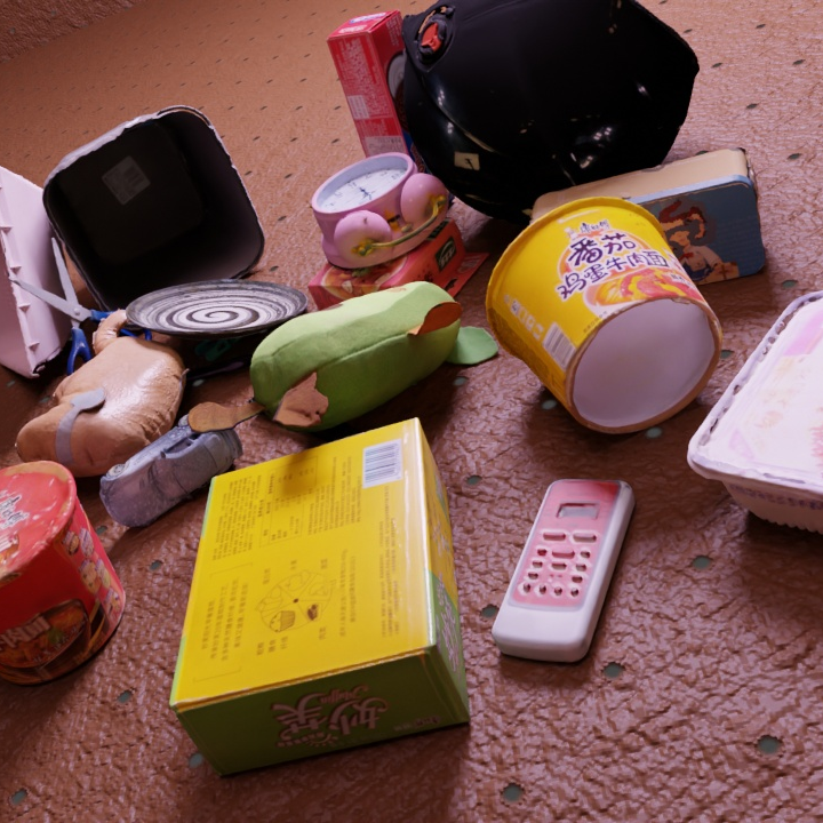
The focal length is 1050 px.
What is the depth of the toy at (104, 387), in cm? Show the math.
Edge pixels: (125, 312), (19, 458)
Real size ~ 16.6 cm
Apparent size = sqrt((125 - 19)**2 + (458 - 312)**2) = 180 px
Depth = focal length * real size / apparent size = 1050 * 16.6 / 180 = 96.8 cm
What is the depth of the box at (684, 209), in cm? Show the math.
Edge pixels: (532, 221), (752, 173)
Real size ~ 17.6 cm
Apparent size = sqrt((752 - 532)**2 + (221 - 173)**2) = 225 px
Depth = focal length * real size / apparent size = 1050 * 17.6 / 225 = 82.1 cm
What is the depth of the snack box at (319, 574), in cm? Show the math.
Edge pixels: (326, 443), (326, 754)
Real size ~ 19.4 cm
Apparent size = 754 - 443 = 311 px
Depth = focal length * real size / apparent size = 1050 * 19.4 / 311 = 65.5 cm
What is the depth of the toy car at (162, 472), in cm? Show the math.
Edge pixels: (111, 518), (235, 430)
Real size ~ 12.2 cm
Apparent size = sqrt((235 - 111)**2 + (518 - 430)**2) = 152 px
Depth = focal length * real size / apparent size = 1050 * 12.2 / 152 = 84.3 cm
